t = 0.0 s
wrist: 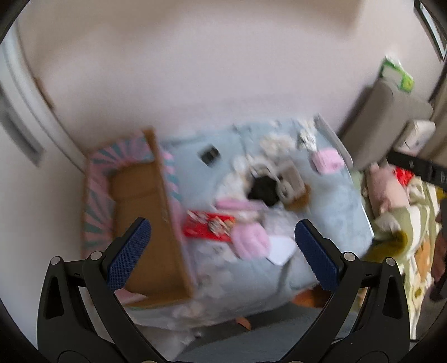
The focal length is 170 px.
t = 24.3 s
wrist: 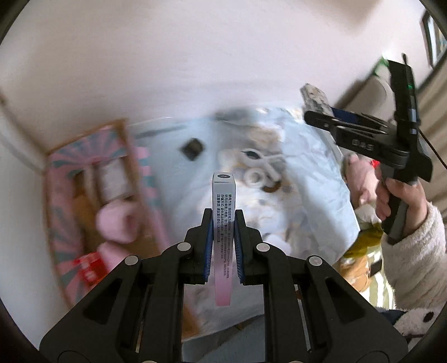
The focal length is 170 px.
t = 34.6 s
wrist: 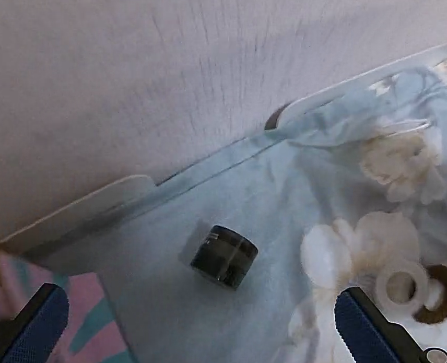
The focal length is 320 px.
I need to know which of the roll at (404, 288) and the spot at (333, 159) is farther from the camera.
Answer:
The spot at (333, 159).
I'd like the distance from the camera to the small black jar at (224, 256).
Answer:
20.5 centimeters.
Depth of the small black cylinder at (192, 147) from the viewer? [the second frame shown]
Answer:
34.7 centimeters.
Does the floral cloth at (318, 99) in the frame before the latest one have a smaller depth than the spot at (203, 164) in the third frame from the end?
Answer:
Yes.
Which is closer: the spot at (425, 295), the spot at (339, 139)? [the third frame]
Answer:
The spot at (425, 295).
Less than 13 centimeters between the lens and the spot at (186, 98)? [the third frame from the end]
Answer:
No.
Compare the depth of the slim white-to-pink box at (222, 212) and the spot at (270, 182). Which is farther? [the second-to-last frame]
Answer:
The spot at (270, 182).
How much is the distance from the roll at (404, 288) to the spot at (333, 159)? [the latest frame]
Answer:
12.1 centimeters.
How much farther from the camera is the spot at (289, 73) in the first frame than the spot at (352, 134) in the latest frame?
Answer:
5.4 centimeters.
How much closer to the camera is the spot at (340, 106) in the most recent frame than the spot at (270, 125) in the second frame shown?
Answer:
14.0 centimeters.
